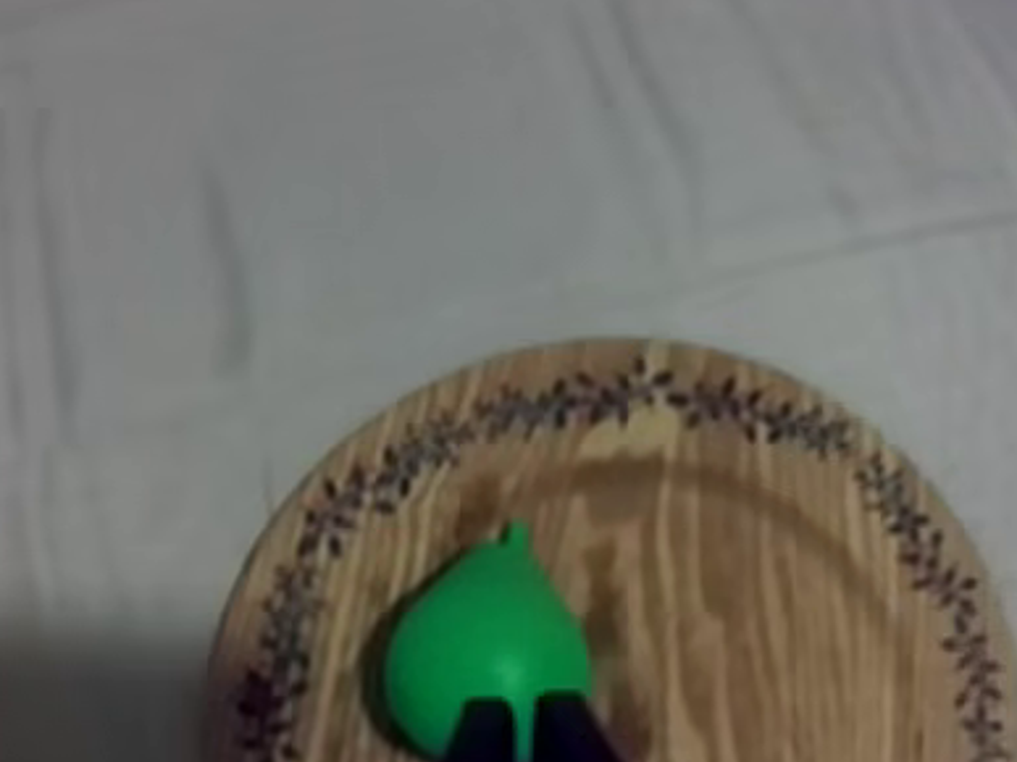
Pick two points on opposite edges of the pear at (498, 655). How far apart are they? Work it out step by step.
Real size: about 7.4 cm
Endpoints: (404, 731), (564, 603)
Apparent size = sqrt((564 - 404)^2 + (731 - 603)^2) = 205 px
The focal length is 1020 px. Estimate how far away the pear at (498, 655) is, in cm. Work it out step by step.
Depth = focal length * real size / apparent size = 1020 * 7.4 / 205 = 36.8 cm
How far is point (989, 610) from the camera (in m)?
0.400
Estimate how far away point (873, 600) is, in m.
0.403
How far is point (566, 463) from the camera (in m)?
0.414
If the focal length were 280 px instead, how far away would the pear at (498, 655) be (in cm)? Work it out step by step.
Depth = focal length * real size / apparent size = 280 * 7.4 / 205 = 10.1 cm
